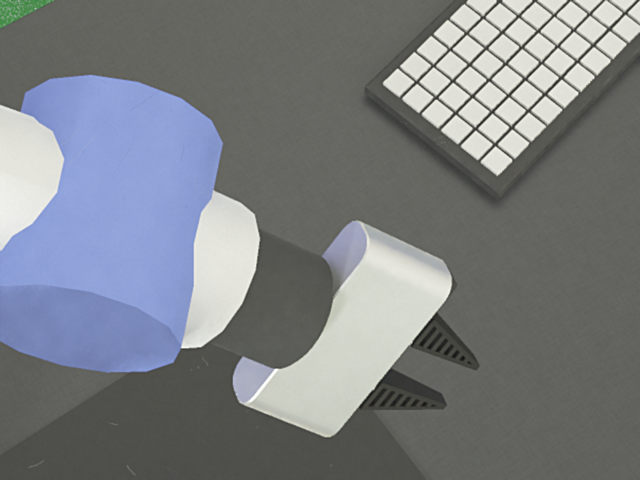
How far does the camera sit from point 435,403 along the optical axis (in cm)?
116.9

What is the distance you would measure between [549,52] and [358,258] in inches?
20.62

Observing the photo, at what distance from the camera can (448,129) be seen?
1.533m

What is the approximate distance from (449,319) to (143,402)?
0.224m

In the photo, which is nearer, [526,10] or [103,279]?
[103,279]

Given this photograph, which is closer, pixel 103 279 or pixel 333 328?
pixel 103 279

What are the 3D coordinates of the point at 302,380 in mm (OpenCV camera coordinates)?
(-9, 75, 1119)

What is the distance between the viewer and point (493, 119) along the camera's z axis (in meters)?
1.537

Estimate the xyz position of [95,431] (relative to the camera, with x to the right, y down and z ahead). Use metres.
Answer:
(-0.154, 0.132, 1.443)

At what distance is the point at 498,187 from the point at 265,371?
44.3cm

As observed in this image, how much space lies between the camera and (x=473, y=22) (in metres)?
1.572

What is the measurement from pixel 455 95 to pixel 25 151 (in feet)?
1.968

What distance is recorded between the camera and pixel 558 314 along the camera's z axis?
149.2 centimetres

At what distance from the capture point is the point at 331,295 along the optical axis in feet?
3.566

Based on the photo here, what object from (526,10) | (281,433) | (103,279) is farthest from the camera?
(526,10)

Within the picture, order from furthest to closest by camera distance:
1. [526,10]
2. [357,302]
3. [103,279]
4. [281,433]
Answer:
[526,10] > [281,433] > [357,302] > [103,279]

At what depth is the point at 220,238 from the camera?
104.2 cm

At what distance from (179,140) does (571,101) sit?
0.585m

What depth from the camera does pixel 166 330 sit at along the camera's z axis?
3.293ft

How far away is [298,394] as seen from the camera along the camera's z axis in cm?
112.4

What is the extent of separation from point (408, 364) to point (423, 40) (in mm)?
255

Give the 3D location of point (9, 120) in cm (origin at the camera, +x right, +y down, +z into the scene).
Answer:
(-14.9, -5.7, 100.8)
